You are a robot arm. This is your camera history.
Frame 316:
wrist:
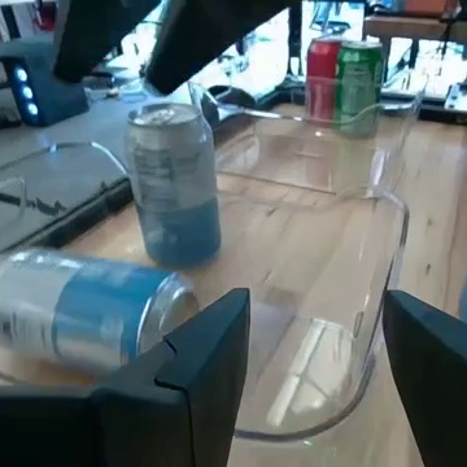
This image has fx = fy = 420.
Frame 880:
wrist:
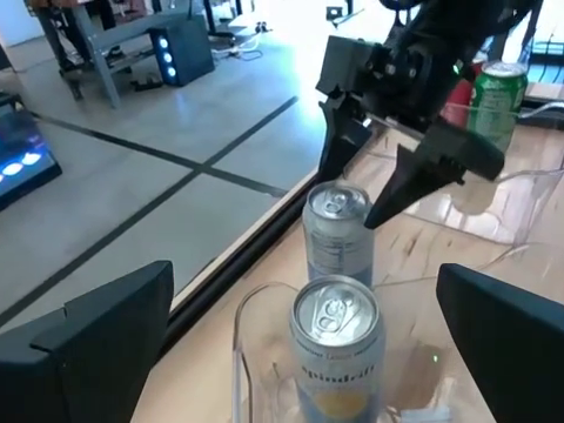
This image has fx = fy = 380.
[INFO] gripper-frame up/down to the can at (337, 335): Down by 9.2 centimetres
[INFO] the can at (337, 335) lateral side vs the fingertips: Right
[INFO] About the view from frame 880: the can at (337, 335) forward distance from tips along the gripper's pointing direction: 9.5 centimetres
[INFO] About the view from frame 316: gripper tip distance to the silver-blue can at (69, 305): 16.6 centimetres
